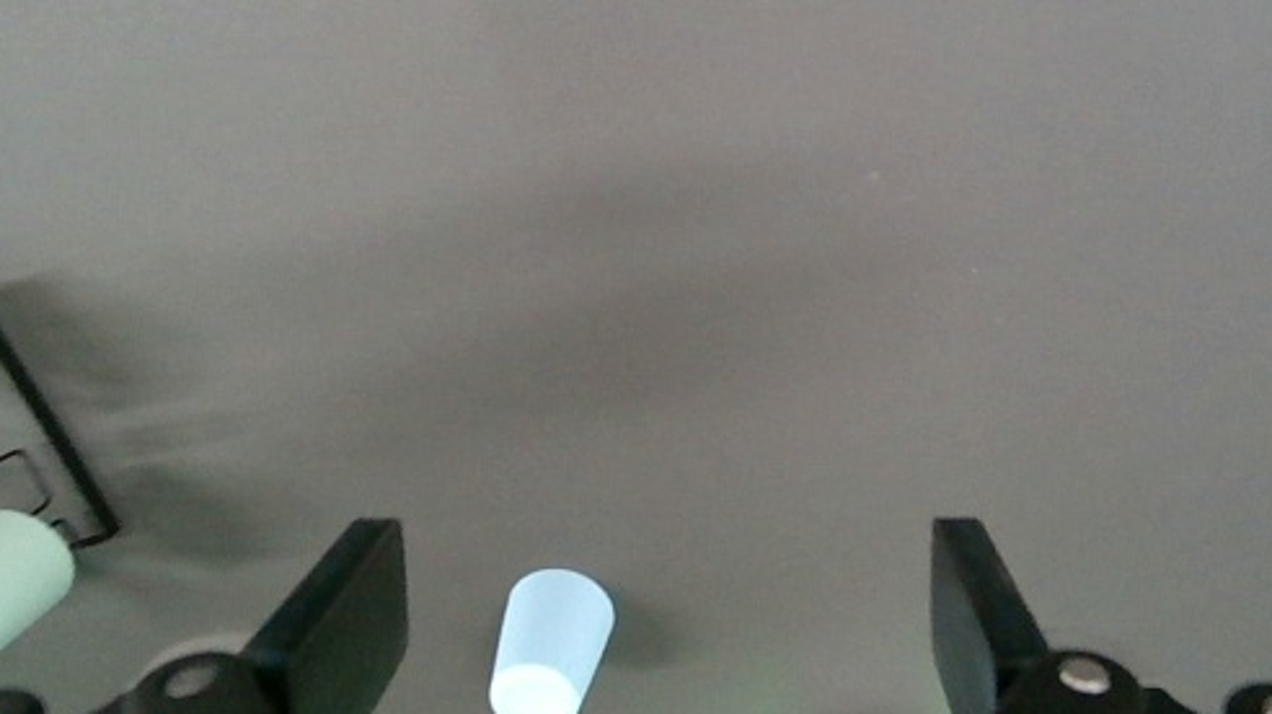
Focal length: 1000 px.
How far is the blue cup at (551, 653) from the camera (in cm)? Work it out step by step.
Actual size ≈ 6.8 cm
Edge pixels: (500, 636), (598, 669)
Apparent size = √((598 − 500)² + (669 − 636)²) = 103 px
Depth = focal length × actual size ÷ apparent size = 1000 × 6.8 ÷ 103 = 66.0 cm
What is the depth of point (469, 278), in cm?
63.0
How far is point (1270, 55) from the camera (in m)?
0.56
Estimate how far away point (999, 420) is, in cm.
64.2
